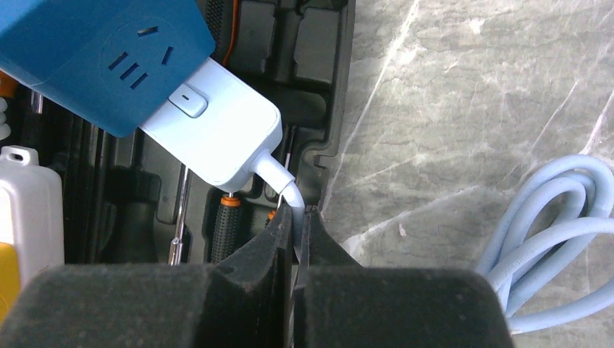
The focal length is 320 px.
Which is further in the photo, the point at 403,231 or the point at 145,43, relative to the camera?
the point at 403,231

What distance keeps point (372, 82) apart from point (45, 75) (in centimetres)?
15.0

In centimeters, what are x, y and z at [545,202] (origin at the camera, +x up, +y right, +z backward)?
(-1.5, 11.4, -15.3)

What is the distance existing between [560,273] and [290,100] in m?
0.179

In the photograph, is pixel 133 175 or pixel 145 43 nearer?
pixel 145 43

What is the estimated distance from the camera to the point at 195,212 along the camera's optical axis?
7.32 inches

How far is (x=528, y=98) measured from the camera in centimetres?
17.1

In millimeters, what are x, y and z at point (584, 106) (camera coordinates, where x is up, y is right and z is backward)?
(35, 146, -166)

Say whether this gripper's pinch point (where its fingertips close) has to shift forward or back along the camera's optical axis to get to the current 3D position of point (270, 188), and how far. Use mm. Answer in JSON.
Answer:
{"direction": "forward", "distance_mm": 28}

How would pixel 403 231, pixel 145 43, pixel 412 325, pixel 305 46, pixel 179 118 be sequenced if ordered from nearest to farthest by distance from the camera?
pixel 412 325 → pixel 145 43 → pixel 179 118 → pixel 305 46 → pixel 403 231

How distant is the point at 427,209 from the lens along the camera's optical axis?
0.185 metres

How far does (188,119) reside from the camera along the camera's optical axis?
140 mm

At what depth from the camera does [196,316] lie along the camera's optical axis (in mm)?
30

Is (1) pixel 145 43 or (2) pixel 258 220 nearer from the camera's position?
(1) pixel 145 43

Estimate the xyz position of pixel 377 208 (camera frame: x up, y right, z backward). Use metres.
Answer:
(-0.022, 0.039, -0.191)

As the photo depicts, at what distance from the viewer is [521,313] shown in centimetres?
17.9

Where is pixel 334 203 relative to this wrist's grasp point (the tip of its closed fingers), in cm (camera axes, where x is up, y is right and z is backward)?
(0.0, 1.9, -4.6)

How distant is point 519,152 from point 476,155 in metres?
0.023

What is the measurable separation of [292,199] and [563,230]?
12.2cm

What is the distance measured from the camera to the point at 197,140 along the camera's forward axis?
0.453 feet

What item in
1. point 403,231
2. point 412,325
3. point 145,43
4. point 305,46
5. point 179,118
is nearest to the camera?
point 412,325

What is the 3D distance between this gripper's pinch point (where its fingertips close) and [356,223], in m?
0.057

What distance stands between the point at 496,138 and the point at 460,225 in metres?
0.054

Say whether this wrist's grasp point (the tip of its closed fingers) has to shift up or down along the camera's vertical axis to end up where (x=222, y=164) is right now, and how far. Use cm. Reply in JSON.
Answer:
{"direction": "up", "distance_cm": 2.2}

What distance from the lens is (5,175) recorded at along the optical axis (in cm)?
13.7

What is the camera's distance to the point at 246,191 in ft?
0.588
